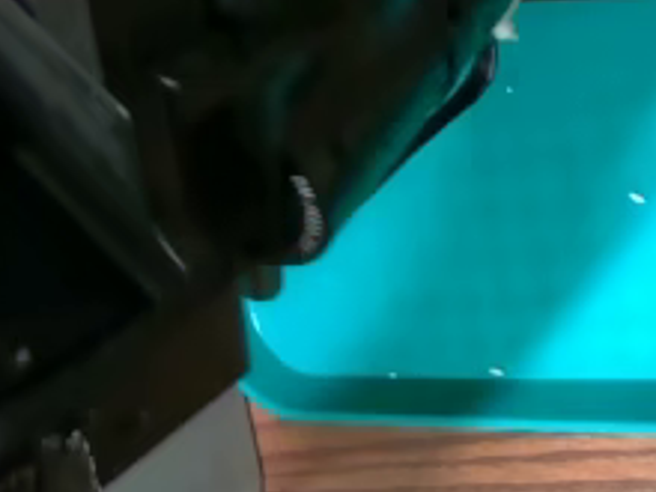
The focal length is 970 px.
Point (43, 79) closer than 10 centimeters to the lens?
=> No
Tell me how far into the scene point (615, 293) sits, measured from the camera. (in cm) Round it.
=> 34 centimeters
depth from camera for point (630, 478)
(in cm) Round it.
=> 36 centimeters
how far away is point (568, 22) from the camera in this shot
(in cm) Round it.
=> 33 centimeters
